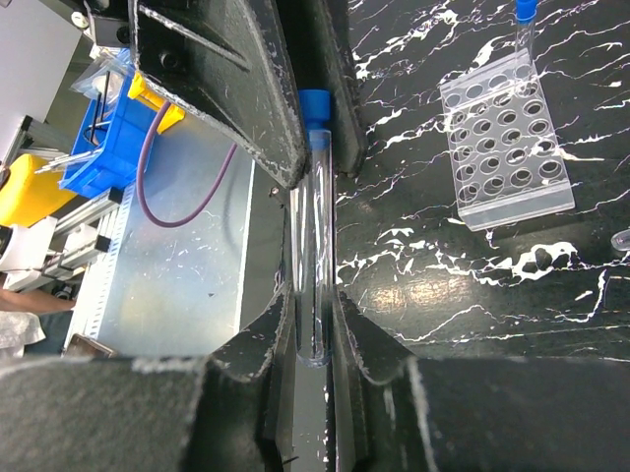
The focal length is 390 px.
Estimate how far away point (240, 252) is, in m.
0.48
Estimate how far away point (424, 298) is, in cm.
32.2
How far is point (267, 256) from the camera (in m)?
0.45
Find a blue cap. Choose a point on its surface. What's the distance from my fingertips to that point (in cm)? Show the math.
Where the fingertips would meet: pixel (314, 290), depth ≈ 14.9 cm
Blue cap: pixel (313, 100), depth ≈ 11.2 cm
Forward = object depth − fingertip depth = 11.2 − 14.9 = -3.7 cm
Right of the fingertips ≈ 0.0 cm
Down from the fingertips ≈ -6.0 cm
Distance = √(forward² + right² + down²) = √((-3.7)² + 0.0² + (-6.0)²) = 7.0 cm
